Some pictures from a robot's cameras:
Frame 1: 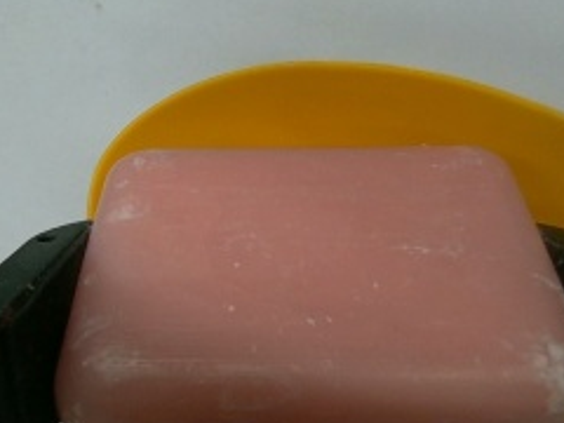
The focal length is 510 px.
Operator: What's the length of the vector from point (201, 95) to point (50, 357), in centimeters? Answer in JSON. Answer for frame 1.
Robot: {"result_cm": 6.9}
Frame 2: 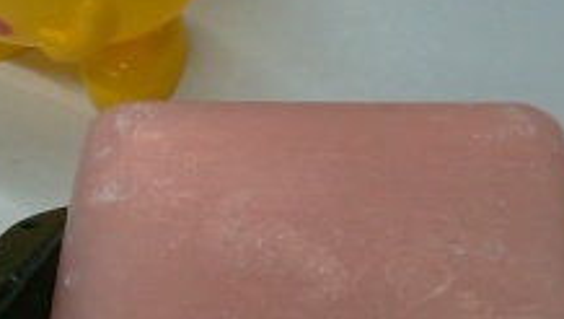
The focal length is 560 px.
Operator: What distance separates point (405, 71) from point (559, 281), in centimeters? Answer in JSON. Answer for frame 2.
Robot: {"result_cm": 11.6}
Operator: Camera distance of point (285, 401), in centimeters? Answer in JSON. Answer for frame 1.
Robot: {"result_cm": 6.1}
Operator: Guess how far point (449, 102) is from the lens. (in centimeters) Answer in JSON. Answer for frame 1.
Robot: {"result_cm": 10.5}
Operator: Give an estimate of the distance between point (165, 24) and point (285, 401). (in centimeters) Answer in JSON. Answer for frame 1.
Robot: {"result_cm": 17.2}
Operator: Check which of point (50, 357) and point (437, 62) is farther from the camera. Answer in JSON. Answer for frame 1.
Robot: {"result": "point (437, 62)"}
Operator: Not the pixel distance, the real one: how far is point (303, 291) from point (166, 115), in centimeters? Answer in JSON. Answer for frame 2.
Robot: {"result_cm": 3.3}
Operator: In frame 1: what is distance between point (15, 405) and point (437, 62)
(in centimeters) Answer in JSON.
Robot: {"result_cm": 15.0}
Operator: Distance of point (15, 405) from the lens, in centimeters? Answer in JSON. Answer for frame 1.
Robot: {"result_cm": 6.5}
